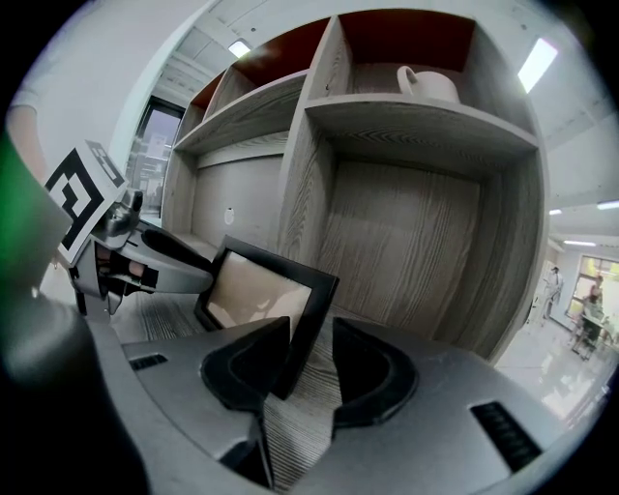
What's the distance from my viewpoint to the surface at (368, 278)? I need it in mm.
Approximately 236 mm
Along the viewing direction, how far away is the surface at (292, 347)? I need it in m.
Approximately 0.101 m
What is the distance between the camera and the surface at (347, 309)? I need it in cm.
Approximately 25.4 cm
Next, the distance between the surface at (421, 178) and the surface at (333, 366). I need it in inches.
Approximately 11.3 in
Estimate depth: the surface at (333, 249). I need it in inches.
Approximately 10.3 in
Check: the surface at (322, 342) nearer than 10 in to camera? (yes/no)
Yes
